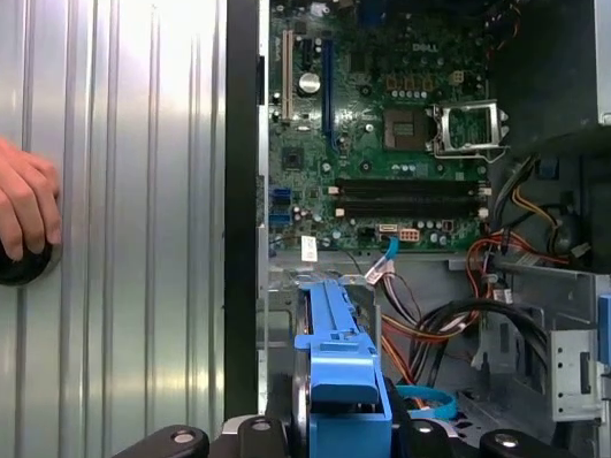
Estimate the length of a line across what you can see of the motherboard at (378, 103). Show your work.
Actual span ≈ 22.4 cm
Edge pixels: (378, 23), (378, 247)
Apparent span = 247 − 23 = 224 px
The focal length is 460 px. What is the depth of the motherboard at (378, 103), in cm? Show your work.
Depth = focal length × actual span / apparent span = 460 × 22.4 / 224 = 46.0 cm
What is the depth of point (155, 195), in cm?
44.5
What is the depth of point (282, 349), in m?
0.446
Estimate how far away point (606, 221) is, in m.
0.438
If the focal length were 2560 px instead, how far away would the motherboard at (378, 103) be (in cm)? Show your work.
Depth = focal length × actual span / apparent span = 2560 × 22.4 / 224 = 256.0 cm
